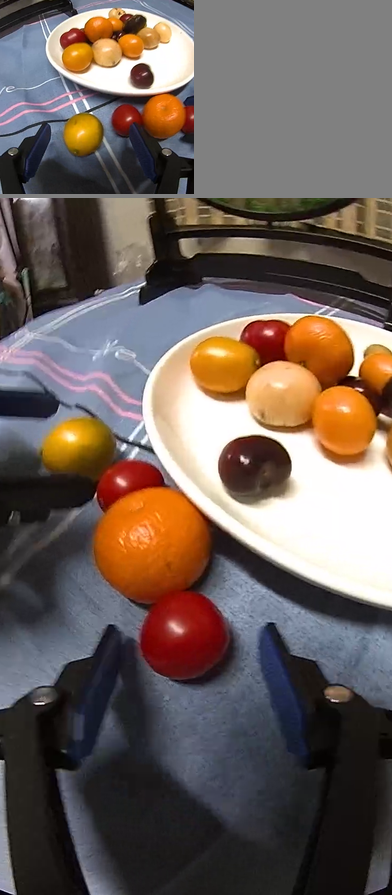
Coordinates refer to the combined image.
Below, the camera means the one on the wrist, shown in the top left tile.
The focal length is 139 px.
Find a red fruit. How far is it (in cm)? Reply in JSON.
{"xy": [126, 119], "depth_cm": 12.4}
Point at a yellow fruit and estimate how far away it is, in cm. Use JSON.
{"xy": [82, 134], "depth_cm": 11.0}
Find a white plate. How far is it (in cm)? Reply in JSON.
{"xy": [168, 71], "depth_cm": 18.0}
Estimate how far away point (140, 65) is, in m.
0.156
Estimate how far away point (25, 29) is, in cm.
33.9
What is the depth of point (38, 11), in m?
0.347
